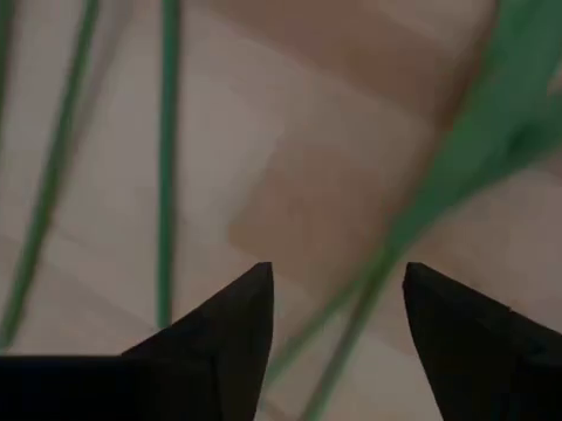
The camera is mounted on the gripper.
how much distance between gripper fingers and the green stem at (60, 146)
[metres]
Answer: Something like 0.117 m.
